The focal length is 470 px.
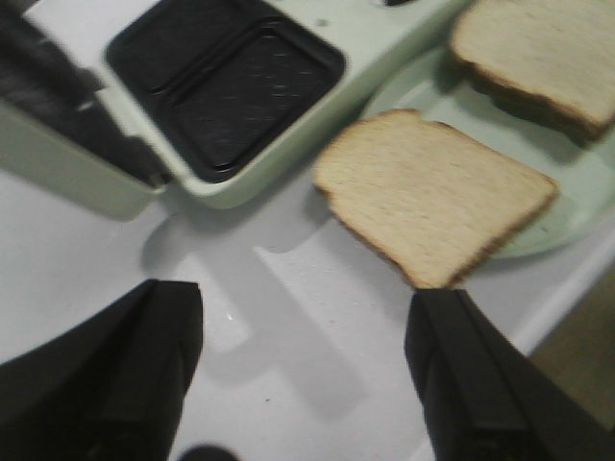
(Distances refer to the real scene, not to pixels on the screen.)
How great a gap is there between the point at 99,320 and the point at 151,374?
16 mm

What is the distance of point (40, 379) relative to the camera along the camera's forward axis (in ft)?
0.228

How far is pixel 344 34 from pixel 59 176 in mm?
224

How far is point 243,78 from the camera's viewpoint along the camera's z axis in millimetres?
376

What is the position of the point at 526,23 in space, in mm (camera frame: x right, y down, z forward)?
(152, -130, 332)

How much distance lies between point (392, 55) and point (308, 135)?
0.086 meters

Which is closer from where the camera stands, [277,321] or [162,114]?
[277,321]

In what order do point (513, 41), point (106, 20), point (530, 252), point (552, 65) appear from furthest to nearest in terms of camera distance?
point (106, 20)
point (513, 41)
point (552, 65)
point (530, 252)

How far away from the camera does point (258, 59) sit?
0.381 m

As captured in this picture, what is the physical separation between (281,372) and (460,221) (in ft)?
0.495

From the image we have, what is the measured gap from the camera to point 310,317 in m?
0.322

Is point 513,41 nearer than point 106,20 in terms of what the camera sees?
Yes

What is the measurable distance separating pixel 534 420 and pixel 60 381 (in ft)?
0.230

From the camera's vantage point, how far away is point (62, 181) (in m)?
0.250

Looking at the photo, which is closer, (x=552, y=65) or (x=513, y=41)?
(x=552, y=65)

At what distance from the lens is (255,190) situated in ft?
1.147

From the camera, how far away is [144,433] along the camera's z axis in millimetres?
72

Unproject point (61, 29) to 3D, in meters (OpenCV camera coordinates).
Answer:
(-0.336, -0.244, 0.645)

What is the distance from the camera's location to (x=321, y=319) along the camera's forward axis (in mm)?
319

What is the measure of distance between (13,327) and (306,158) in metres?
0.292

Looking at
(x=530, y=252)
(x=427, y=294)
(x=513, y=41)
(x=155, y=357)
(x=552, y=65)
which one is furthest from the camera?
(x=513, y=41)

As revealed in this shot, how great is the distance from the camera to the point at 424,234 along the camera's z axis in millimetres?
292

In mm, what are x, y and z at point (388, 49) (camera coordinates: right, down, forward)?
(58, -115, 342)
